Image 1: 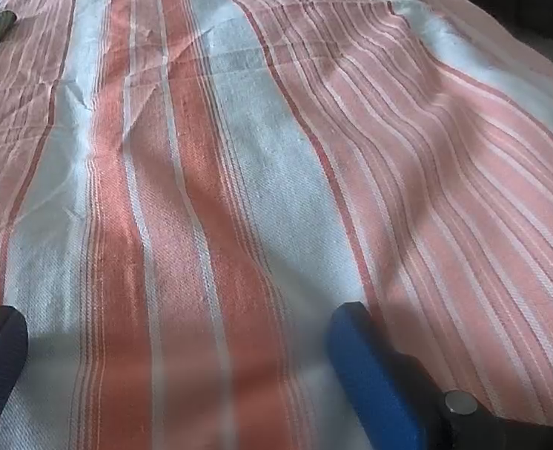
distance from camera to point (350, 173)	15 cm
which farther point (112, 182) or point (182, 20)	Point (182, 20)
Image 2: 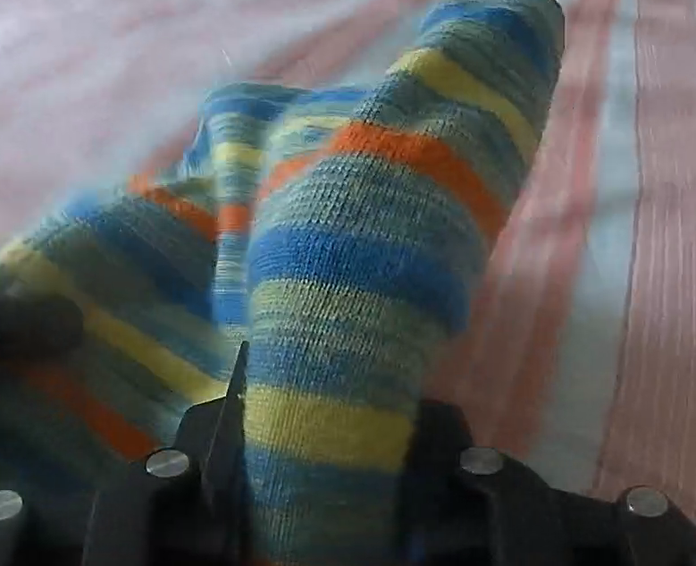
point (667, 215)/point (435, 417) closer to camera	Point (435, 417)
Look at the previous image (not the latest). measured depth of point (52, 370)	10 cm
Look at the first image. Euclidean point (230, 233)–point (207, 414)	5 cm
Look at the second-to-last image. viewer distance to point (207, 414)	10 cm
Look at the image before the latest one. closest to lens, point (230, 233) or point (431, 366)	Point (431, 366)
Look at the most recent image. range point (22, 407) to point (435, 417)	12 cm
